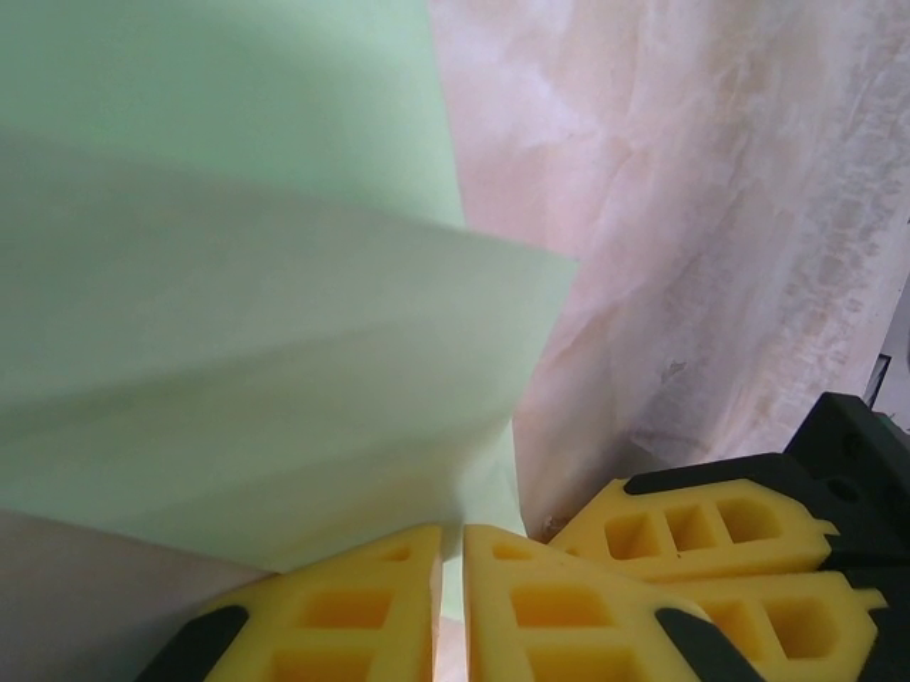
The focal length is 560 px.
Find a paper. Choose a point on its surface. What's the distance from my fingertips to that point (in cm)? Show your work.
Where the fingertips would meet: pixel (450, 549), depth ≈ 9.4 cm
Paper: pixel (253, 375), depth ≈ 6.0 cm
Forward = object depth - fingertip depth = 6.0 - 9.4 = -3.4 cm
Right of the fingertips ≈ -2.1 cm
Down from the fingertips ≈ -3.1 cm
Total distance = √(forward² + right² + down²) = √((-3.4)² + (-2.1)² + (-3.1)²) = 5.1 cm
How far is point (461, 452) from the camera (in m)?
0.089
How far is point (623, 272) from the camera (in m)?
0.112
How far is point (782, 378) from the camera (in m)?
0.246
